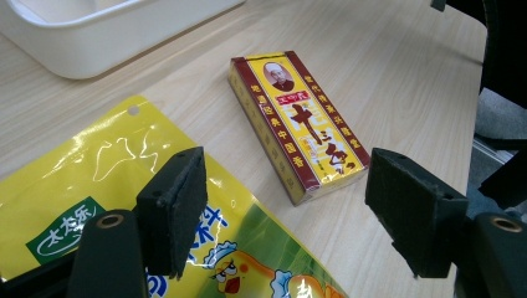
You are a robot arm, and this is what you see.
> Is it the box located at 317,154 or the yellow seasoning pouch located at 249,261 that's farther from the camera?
the box
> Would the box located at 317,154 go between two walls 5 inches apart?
yes
